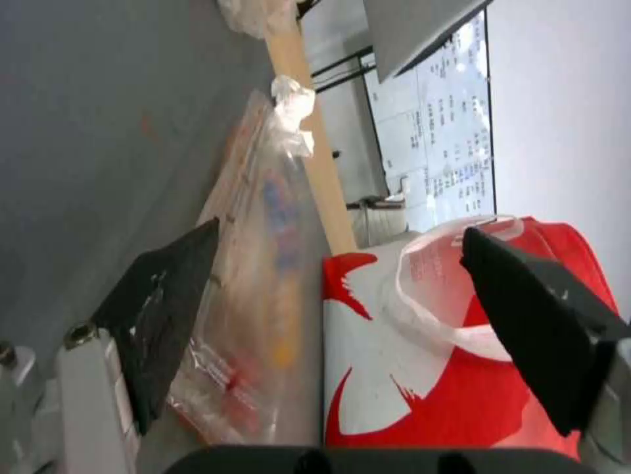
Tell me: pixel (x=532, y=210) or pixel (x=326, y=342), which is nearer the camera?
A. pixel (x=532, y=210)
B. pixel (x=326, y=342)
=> B
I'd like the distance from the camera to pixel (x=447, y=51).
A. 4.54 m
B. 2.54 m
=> B
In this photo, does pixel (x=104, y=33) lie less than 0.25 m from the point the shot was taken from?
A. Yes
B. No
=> A
